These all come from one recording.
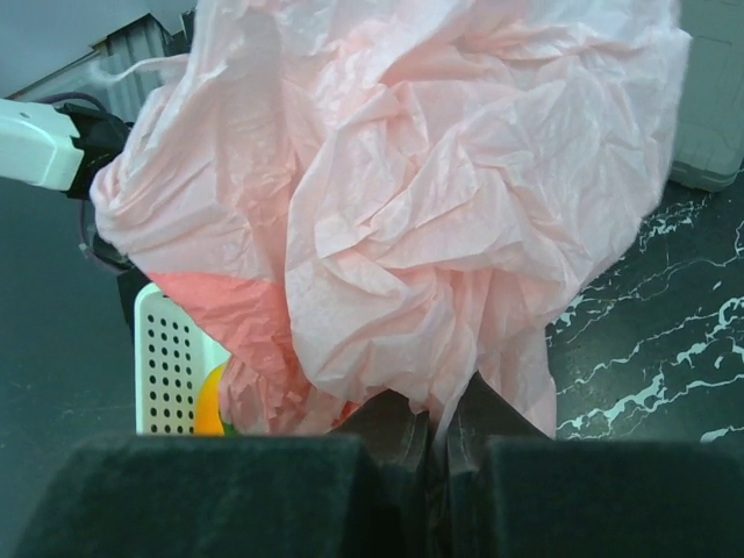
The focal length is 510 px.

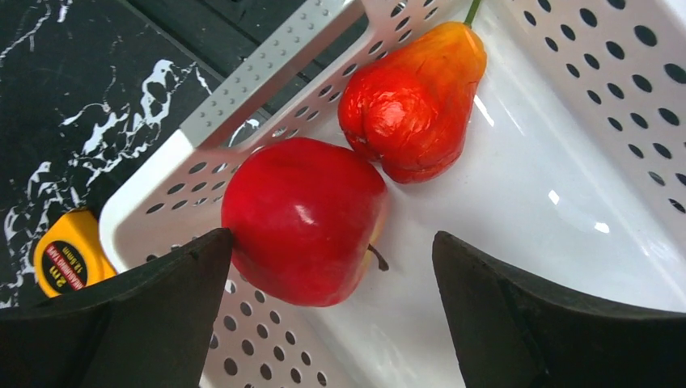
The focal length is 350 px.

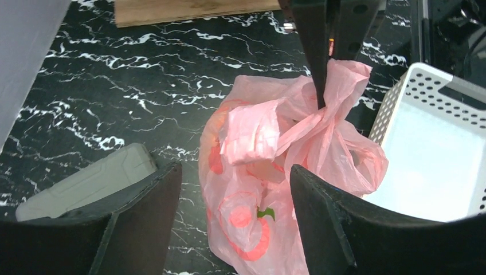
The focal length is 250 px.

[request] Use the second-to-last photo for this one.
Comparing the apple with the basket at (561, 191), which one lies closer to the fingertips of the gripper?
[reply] The apple.
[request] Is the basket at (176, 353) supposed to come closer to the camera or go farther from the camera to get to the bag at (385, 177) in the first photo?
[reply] Closer.
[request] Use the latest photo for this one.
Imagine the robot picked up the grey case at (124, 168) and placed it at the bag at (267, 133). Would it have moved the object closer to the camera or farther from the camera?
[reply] Closer.
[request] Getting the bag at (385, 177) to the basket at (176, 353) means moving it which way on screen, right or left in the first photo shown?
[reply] Left.
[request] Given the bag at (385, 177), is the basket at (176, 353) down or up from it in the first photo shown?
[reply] Down.
